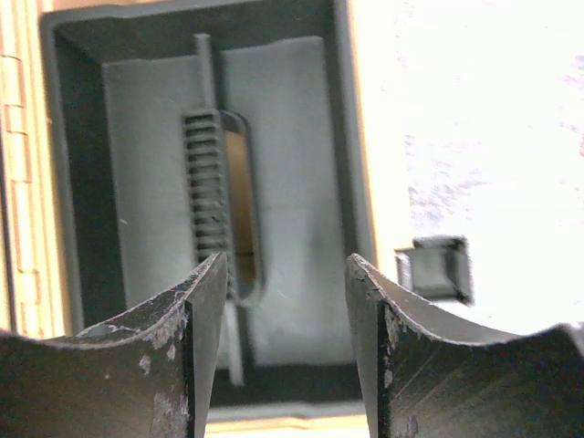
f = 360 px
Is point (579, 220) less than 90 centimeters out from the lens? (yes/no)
yes
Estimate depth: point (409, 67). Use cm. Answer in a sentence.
I'd estimate 40.6 centimeters.
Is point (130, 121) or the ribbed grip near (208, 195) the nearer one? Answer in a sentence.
The ribbed grip near (208, 195) is closer.
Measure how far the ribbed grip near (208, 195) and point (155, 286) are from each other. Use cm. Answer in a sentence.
My estimate is 9.7 centimeters.
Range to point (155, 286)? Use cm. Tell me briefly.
Around 28.1 centimeters.
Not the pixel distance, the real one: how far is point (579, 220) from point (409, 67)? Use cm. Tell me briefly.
Somewhere around 26.1 centimeters.
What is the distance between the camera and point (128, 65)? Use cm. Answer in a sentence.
It's 28.2 centimeters away.
